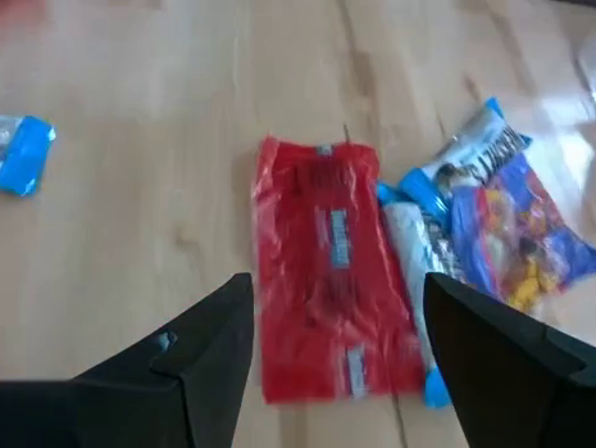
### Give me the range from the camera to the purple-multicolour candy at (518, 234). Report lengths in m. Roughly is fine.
0.19 m

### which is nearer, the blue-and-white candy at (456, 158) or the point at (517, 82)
the blue-and-white candy at (456, 158)

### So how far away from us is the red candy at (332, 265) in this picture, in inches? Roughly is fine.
7 in

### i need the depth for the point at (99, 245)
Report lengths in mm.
160 mm

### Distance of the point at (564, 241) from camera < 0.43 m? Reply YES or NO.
YES

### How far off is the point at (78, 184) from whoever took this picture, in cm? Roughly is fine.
17 cm

